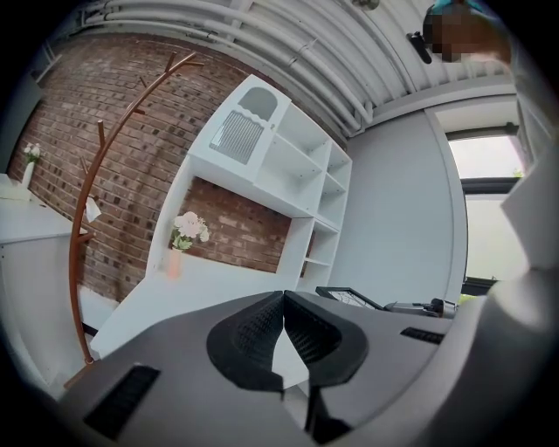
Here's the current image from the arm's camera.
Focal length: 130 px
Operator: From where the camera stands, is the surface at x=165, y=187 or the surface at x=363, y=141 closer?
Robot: the surface at x=165, y=187
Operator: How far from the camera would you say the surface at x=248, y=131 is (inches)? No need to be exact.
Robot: 22 in
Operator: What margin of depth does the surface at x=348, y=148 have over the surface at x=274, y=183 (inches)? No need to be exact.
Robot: 25 in
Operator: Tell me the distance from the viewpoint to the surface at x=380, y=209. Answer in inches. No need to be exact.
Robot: 40 in
